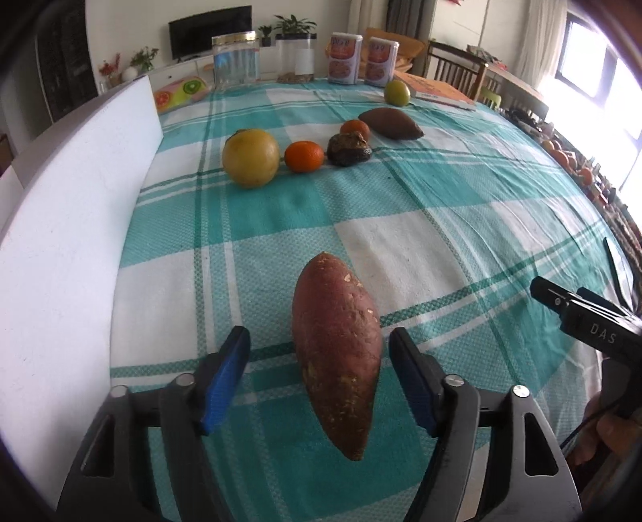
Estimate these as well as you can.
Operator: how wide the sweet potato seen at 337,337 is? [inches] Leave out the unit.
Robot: 1.4
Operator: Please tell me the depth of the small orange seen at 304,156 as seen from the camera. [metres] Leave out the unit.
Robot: 0.196
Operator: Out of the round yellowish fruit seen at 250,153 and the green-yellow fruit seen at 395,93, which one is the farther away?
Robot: green-yellow fruit
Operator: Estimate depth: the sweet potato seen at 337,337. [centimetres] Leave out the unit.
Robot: 9.2
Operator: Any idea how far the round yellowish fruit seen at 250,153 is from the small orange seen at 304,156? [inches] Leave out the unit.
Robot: 1.9
